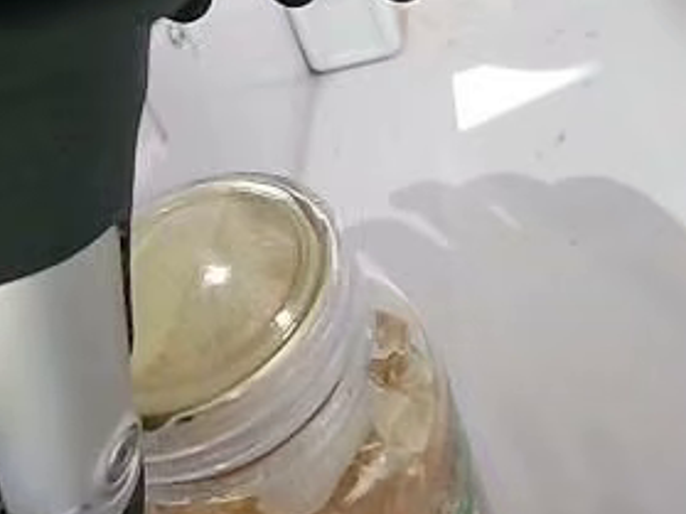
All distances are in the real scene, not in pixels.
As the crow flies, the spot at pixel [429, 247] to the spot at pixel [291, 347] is five inches.
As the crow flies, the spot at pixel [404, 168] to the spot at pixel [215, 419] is seven inches.
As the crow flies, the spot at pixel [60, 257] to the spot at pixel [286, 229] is three inches.
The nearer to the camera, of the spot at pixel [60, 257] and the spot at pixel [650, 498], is the spot at pixel [60, 257].
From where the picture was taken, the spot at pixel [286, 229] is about five inches away.
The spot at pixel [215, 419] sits four inches from the camera.
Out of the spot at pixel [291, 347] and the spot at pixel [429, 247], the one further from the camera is the spot at pixel [429, 247].
